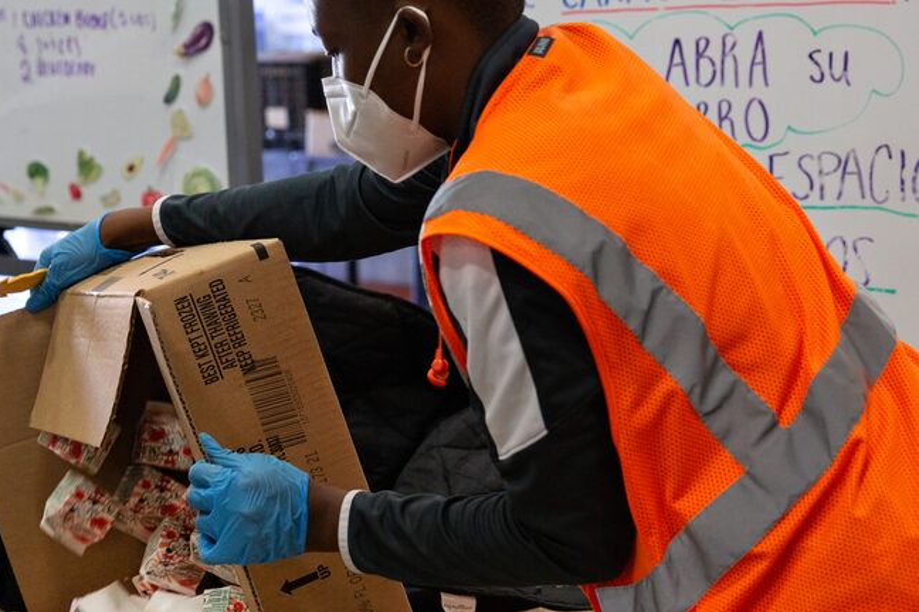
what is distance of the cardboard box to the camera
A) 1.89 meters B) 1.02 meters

A

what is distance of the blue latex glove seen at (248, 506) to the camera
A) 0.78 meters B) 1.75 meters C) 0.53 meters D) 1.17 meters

B

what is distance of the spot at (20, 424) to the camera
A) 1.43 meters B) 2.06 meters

B

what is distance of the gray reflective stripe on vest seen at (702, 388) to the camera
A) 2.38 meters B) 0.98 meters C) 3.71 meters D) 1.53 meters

D

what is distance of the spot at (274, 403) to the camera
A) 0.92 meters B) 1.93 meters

B

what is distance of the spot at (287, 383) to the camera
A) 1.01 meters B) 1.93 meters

B

